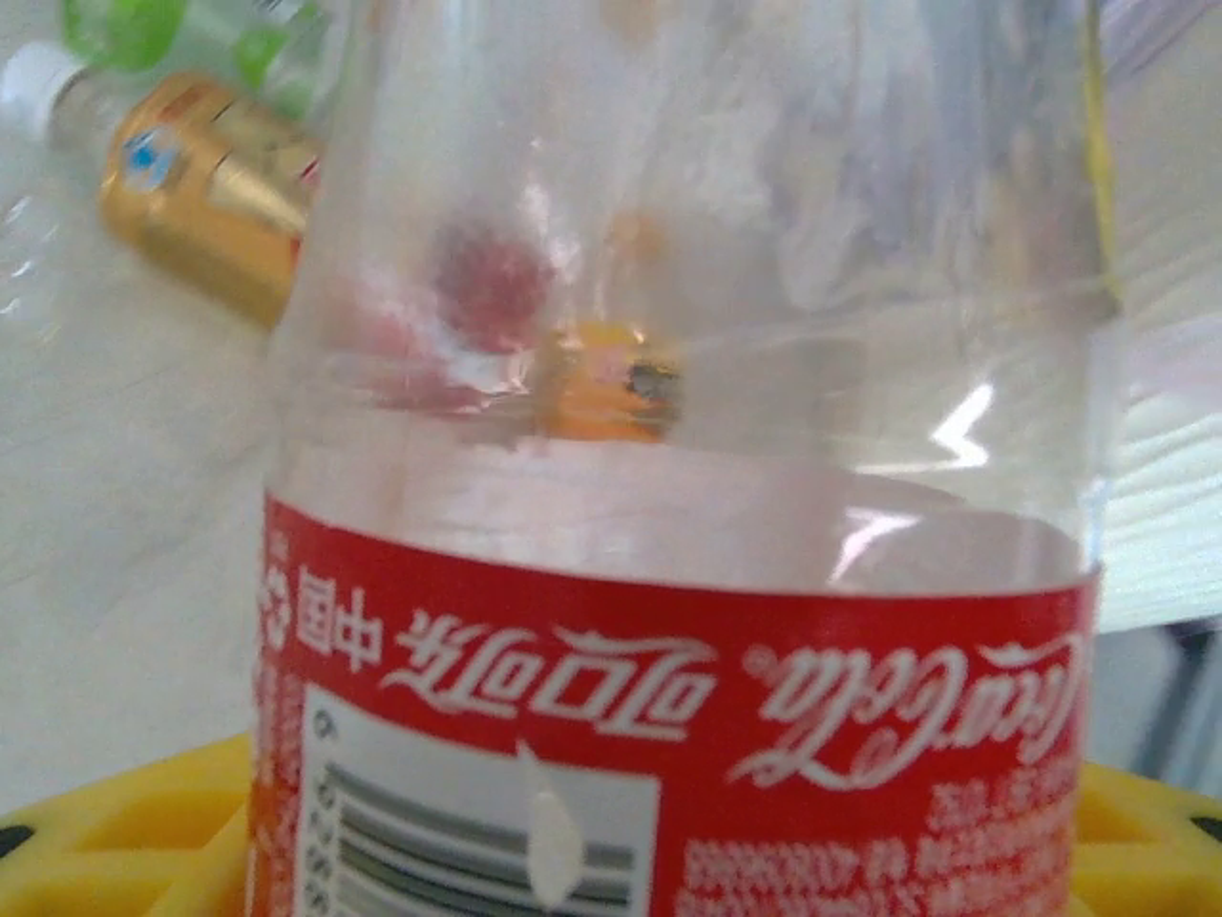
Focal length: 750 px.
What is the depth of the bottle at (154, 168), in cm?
24.0
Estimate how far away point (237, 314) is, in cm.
27.8
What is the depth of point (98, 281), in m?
0.26
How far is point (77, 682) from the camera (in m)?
0.21
